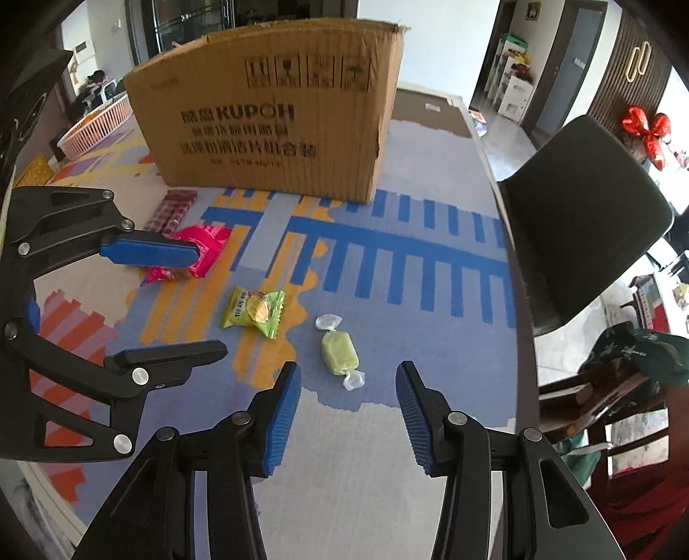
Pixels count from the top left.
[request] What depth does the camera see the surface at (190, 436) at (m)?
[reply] 0.068
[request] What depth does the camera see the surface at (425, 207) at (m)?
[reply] 0.231
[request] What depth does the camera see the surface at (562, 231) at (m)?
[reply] 0.437
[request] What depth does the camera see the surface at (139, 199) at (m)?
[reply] 0.228
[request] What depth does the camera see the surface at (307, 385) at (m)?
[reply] 0.154
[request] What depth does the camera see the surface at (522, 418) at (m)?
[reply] 0.145
